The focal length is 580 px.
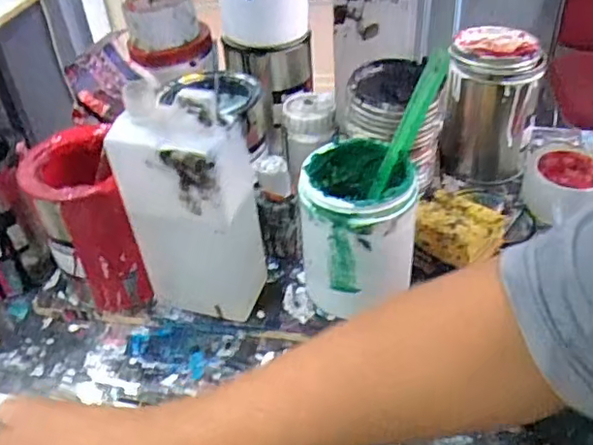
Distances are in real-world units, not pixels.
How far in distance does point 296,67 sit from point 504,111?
253 mm

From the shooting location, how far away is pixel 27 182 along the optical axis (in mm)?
496

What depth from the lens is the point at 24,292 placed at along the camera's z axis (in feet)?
2.03

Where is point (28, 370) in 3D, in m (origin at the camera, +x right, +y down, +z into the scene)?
(-0.243, 0.134, 0.547)

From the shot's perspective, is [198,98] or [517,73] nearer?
[198,98]

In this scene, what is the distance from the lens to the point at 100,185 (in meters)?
0.48

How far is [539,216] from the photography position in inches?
25.35

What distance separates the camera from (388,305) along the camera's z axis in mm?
329

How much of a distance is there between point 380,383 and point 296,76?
0.49 metres

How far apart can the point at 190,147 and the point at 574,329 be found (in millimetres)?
284

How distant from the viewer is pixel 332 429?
30.8 centimetres

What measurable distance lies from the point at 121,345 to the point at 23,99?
5.316ft

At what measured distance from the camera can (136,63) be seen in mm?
647

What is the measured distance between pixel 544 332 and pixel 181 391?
331 millimetres

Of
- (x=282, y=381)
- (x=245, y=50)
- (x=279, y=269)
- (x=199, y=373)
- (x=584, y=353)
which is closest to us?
(x=584, y=353)

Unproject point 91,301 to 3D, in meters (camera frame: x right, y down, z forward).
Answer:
(-0.200, 0.076, 0.580)

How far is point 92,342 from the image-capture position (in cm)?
56.5

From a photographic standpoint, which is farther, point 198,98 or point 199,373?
point 199,373

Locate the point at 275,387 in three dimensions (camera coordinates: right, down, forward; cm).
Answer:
(-1.1, 9.0, 32.0)

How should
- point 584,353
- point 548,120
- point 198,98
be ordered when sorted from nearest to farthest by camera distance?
point 584,353 < point 198,98 < point 548,120

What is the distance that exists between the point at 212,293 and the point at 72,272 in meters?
0.13

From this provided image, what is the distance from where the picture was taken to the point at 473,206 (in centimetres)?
58.7

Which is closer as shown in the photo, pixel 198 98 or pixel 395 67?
pixel 198 98
